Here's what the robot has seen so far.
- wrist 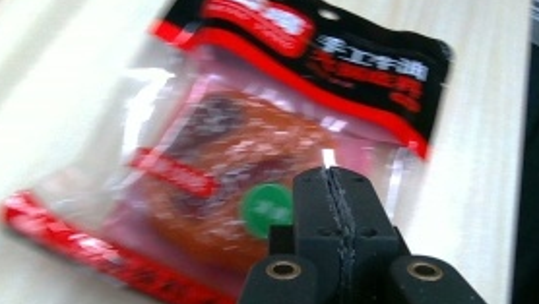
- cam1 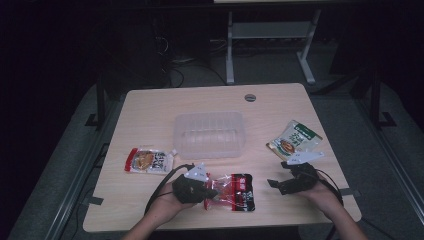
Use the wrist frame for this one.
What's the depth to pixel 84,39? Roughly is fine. 7 in
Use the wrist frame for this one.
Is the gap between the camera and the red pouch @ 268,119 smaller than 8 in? yes
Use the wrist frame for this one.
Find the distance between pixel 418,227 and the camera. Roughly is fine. 6 in
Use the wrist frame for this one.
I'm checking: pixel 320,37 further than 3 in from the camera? yes
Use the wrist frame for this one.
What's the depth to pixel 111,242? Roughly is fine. 5 in
